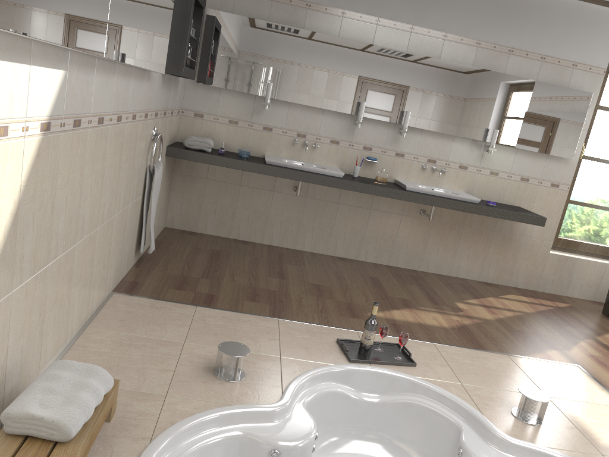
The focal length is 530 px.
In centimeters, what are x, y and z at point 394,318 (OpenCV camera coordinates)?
(62, 62, 365)

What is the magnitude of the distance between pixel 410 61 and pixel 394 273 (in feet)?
6.08

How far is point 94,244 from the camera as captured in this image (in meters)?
2.60

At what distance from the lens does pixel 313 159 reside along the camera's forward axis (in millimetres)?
4725

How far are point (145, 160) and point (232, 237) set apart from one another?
1.54 meters

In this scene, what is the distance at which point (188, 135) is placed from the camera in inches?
181

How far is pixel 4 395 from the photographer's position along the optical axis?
1814 mm

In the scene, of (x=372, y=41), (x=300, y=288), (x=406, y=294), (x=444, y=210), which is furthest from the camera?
(x=444, y=210)

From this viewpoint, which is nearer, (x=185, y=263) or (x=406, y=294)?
(x=185, y=263)

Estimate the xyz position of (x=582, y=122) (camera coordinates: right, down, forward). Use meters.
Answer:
(2.49, -0.95, 4.73)

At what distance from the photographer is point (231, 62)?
4406 mm

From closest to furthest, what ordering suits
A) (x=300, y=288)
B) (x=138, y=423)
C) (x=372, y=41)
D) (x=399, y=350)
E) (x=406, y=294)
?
(x=138, y=423) → (x=399, y=350) → (x=300, y=288) → (x=406, y=294) → (x=372, y=41)

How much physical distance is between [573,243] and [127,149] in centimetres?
439

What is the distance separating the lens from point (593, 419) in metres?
2.77

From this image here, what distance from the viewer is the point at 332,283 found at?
4128 mm

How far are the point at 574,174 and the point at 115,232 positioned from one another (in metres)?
4.28

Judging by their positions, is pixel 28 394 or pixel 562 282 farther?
pixel 562 282

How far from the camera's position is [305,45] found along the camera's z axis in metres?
4.42

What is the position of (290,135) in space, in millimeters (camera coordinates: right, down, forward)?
(-124, -818, 4665)

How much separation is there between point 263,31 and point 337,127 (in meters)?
1.01

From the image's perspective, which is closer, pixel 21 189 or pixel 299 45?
pixel 21 189

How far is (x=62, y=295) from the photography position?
224 cm

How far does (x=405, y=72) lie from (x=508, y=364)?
8.37 ft
